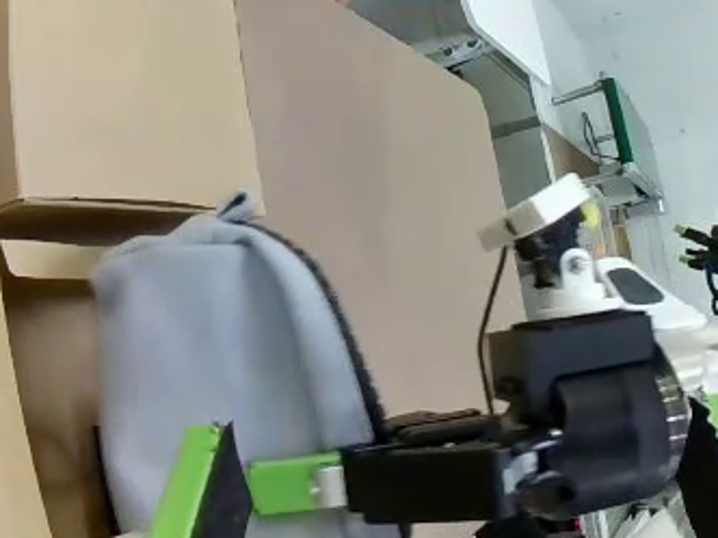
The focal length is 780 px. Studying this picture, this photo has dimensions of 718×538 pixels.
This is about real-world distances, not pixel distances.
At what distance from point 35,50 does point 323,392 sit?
0.19 meters

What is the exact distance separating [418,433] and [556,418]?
60 mm

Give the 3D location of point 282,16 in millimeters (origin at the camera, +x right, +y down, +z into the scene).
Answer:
(-74, -234, 703)

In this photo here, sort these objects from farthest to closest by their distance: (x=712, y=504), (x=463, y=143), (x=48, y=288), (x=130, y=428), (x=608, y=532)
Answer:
(x=608, y=532) → (x=463, y=143) → (x=48, y=288) → (x=130, y=428) → (x=712, y=504)

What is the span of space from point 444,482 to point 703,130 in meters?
3.39

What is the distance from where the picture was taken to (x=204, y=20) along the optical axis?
16.99 inches

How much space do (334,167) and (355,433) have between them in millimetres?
455

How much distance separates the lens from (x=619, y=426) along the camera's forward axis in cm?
30.9

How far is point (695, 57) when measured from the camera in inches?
127.66

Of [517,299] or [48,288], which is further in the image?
[517,299]

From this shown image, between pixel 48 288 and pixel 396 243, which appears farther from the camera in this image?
pixel 396 243

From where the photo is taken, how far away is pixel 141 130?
0.37 metres

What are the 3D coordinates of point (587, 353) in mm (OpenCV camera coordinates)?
(97, 37, 324)

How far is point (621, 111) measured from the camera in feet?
6.71

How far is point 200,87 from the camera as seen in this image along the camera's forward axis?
0.42 metres

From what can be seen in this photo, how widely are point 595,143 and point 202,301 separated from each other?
2.50 metres

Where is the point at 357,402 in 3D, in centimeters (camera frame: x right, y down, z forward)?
(-0.1, 5.4, 31.2)

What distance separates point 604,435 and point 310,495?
0.12 metres

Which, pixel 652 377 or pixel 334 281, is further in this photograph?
pixel 334 281

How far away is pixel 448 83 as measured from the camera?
1066 millimetres

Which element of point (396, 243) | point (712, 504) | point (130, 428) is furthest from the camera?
point (396, 243)

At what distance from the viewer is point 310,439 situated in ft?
1.03

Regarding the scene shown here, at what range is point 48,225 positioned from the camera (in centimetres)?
35.3
